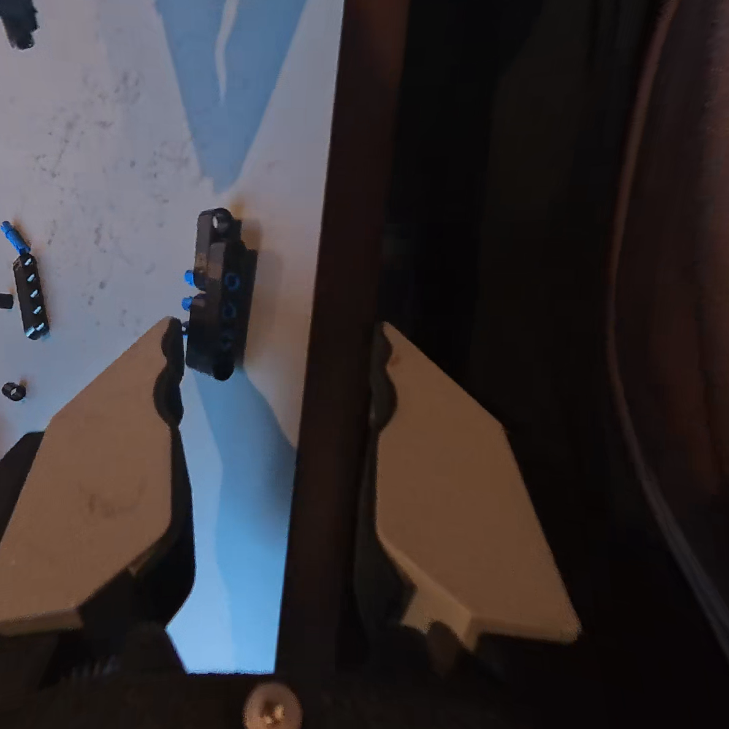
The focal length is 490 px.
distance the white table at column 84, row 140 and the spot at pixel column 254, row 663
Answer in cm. About 19.7 centimeters.
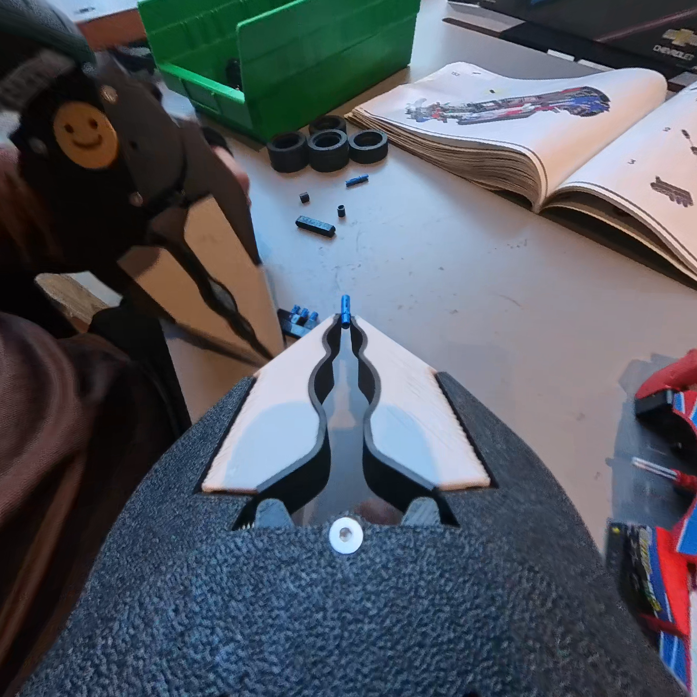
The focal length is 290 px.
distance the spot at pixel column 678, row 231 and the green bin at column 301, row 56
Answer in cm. About 37.5 centimeters.
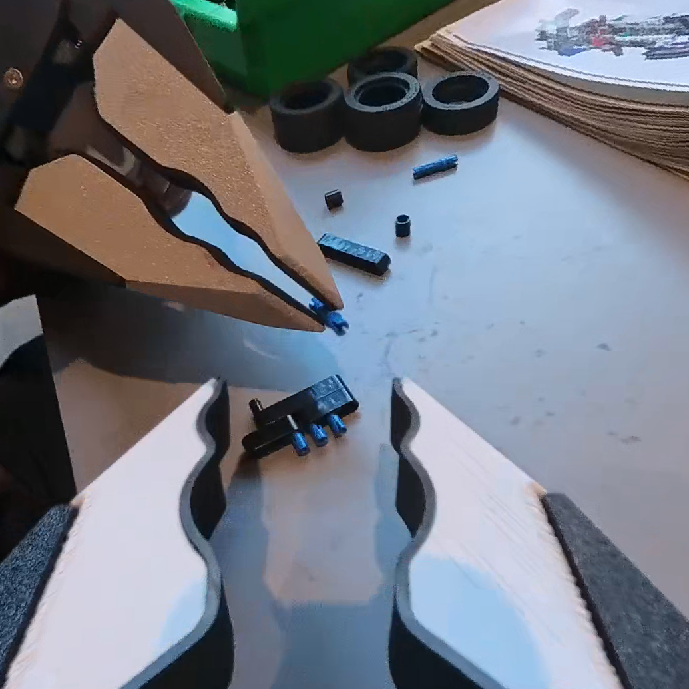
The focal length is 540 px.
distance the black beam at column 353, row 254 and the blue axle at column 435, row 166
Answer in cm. About 7.9 centimeters.
